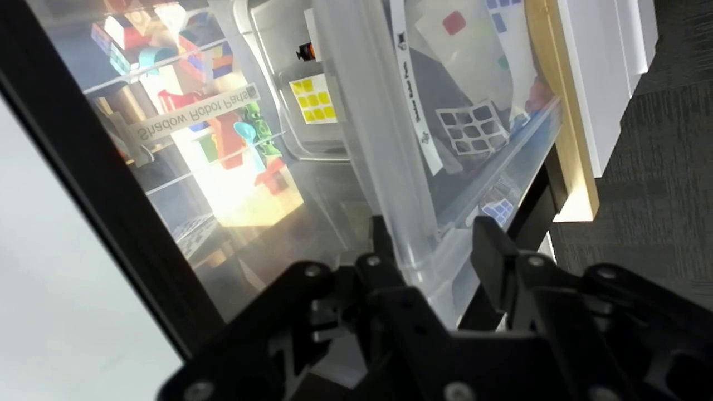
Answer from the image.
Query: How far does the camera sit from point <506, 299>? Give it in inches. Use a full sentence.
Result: Point <506, 299> is at a depth of 5.5 in.
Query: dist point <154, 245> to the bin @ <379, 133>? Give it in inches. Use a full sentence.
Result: The distance of point <154, 245> from the bin @ <379, 133> is about 3.5 in.
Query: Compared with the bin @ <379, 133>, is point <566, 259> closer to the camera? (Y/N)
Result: N
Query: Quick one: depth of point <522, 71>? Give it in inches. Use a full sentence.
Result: The camera depth at point <522, 71> is 13.9 in.
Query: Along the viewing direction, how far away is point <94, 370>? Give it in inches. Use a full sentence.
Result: By my estimate, point <94, 370> is 5.2 in from the camera.
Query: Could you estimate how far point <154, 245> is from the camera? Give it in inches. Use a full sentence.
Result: By my estimate, point <154, 245> is 5.6 in from the camera.
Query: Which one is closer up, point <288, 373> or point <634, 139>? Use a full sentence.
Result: Point <288, 373> and point <634, 139> differ in depth, and the closer of them is point <288, 373>.
